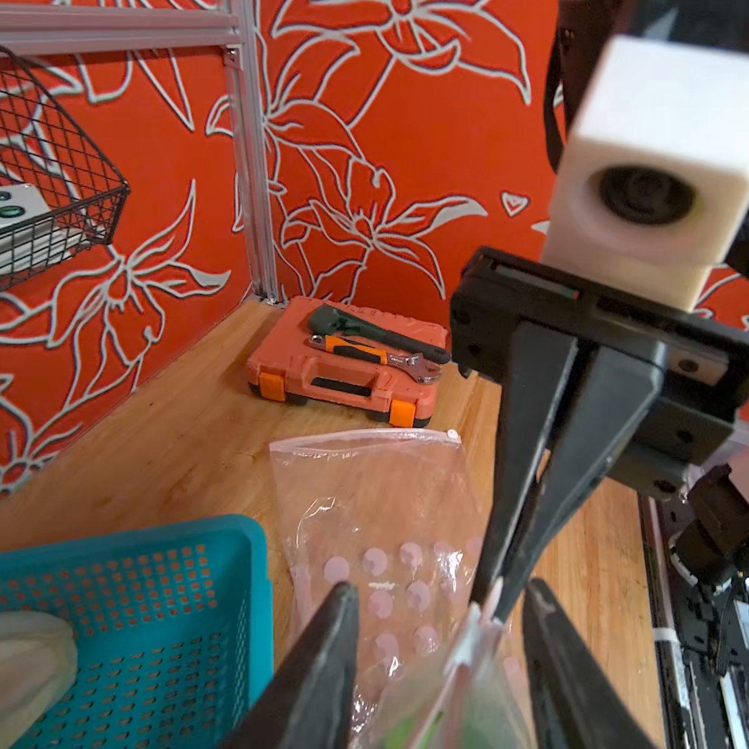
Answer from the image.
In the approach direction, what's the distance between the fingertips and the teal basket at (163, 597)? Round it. about 18 cm
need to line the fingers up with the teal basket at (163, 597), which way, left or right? left
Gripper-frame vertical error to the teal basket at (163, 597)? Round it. down 25 cm
